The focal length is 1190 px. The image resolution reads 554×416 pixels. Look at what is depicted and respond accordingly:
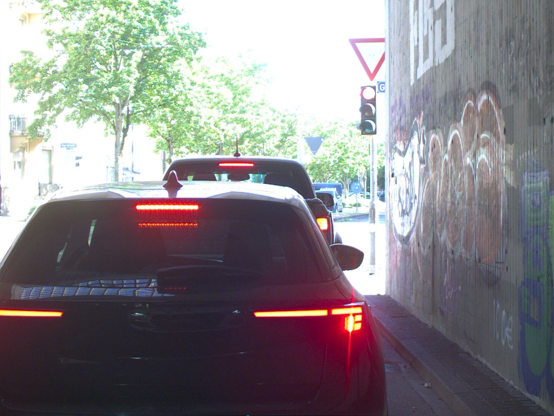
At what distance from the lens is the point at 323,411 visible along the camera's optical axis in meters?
4.35

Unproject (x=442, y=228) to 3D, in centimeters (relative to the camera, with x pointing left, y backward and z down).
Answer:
(-167, -1198, 21)

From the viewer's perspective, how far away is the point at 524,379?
27.3 feet

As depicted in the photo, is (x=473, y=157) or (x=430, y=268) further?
(x=430, y=268)

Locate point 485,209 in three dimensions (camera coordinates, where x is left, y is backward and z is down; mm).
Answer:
(-1709, -9729, 10)

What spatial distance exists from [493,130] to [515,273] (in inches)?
51.8

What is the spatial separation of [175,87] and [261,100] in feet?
59.6

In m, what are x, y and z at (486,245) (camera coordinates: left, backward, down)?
(-1.72, -9.74, 0.31)

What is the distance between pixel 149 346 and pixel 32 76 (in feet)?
174

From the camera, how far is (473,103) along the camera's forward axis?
10.3m

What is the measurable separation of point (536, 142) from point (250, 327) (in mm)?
4143

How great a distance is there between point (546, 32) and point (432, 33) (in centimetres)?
507

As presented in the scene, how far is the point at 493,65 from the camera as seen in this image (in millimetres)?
9407

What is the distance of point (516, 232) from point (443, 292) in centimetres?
337

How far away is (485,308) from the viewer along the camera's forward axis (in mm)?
9805

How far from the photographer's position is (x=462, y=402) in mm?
8180

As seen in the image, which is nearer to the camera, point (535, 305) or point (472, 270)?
point (535, 305)

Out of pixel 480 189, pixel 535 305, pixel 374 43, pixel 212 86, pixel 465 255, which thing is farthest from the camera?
pixel 212 86

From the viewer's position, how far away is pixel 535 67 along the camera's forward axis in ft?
26.2

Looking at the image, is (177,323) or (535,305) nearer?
(177,323)

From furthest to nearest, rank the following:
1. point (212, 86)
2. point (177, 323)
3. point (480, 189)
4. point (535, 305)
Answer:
1. point (212, 86)
2. point (480, 189)
3. point (535, 305)
4. point (177, 323)

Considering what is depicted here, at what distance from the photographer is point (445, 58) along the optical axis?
11.7 meters

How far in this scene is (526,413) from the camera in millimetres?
7650
